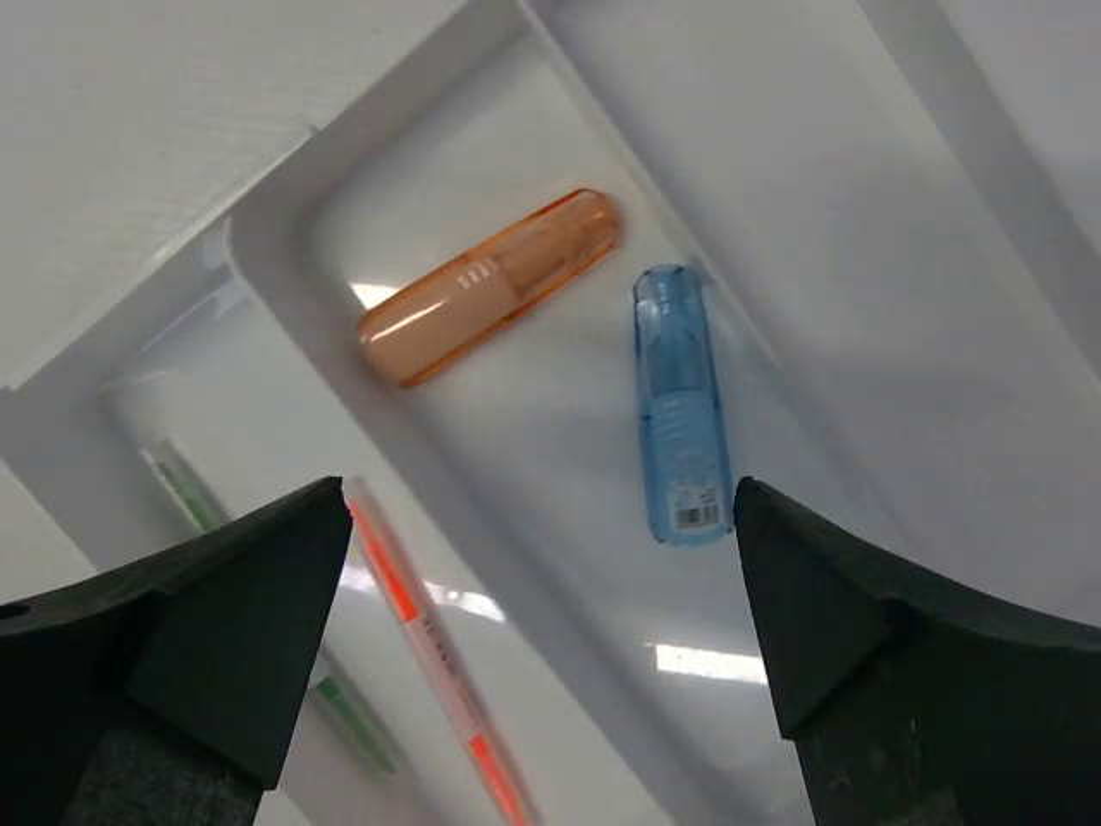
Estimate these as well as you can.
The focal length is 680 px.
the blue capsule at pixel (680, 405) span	0.09 m
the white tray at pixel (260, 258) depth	0.20 m
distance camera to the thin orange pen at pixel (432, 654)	0.24 m
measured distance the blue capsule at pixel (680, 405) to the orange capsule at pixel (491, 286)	0.07 m
